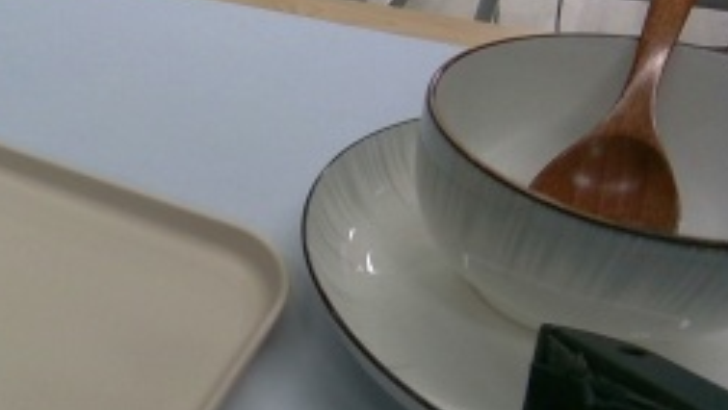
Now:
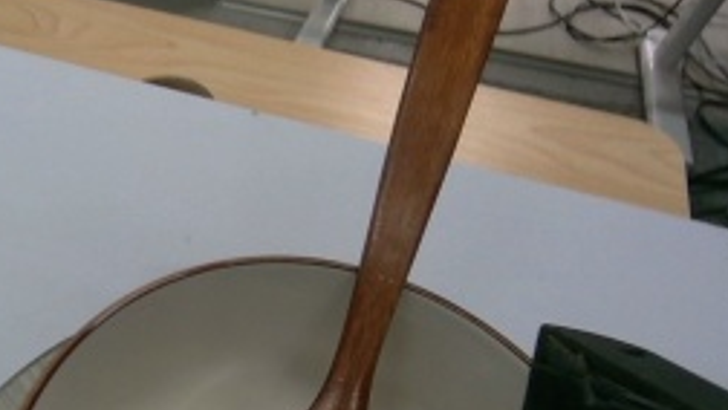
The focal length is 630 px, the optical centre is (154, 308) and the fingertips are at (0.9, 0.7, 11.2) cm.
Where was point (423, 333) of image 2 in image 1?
[693, 74]
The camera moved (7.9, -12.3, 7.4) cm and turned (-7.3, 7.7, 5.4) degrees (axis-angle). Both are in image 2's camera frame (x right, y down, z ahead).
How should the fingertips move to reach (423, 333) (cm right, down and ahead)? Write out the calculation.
Same point in image 1: (693, 74)
Lens distortion: small
Corrected for the turn = (693, 74) rotated by (7.3, -7.7, -5.4) degrees = (561, -39)
Disparity in y = -39 - 333 = -372 px
Pixels from centre = -39 - 308 = -347 px
Depth = (focal length × move down - pixels from centre × move ahead) / disparity = (630 × (-12.3) - (-347) × 7.4) / (-372) = (-7749 - (-2567.8)) / (-372) = -5181.2 / (-372) = 13.9 cm
Right of the camera = (x - centre x) × depth / focal length = (423 - 154) × 13.9 / 630 = 5.9 cm
Down from the camera = (y - centre y) × depth / focal length = (333 - 308) × 13.9 / 630 = 0.6 cm
From the fingertips = (right, down, depth) - fingertips = (5.9, 0.6, 13.9) - (0.9, 0.7, 11.2) = (5.0, -0.1, 2.7) cm
Between the fingers? no
